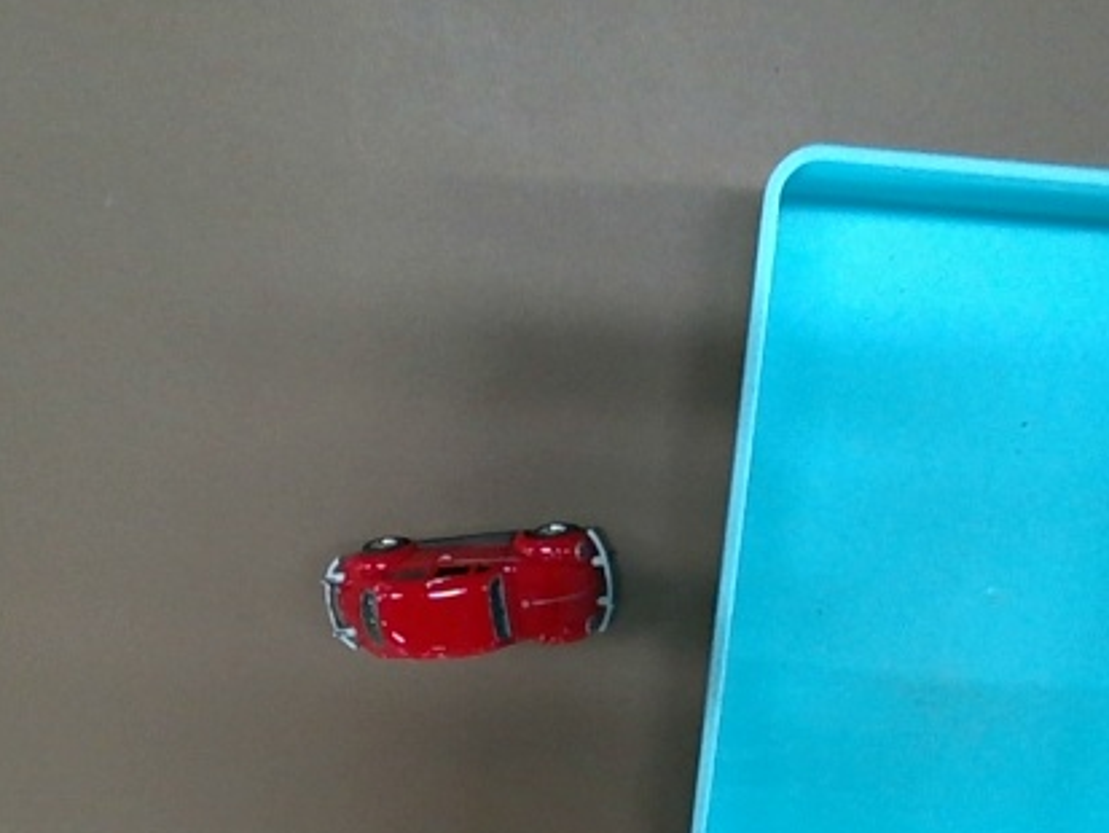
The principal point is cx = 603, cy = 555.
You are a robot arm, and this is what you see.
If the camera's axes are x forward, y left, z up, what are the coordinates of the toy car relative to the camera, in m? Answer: (0.395, 0.060, -0.016)
